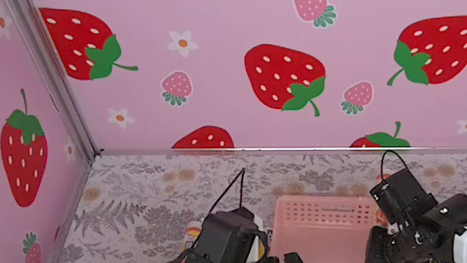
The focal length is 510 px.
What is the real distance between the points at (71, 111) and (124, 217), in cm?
27.0
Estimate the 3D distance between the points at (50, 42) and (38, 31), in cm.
4.2
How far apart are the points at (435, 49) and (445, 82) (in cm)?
8.4
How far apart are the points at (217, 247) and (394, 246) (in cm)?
28.0
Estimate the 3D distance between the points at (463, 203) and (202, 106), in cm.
72.7
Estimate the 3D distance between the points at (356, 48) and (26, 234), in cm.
76.1
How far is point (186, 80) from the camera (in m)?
1.12
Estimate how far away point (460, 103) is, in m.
1.17
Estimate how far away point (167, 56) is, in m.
1.07
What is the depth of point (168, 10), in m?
0.99
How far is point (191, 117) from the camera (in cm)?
119.0
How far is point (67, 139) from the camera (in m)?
1.19
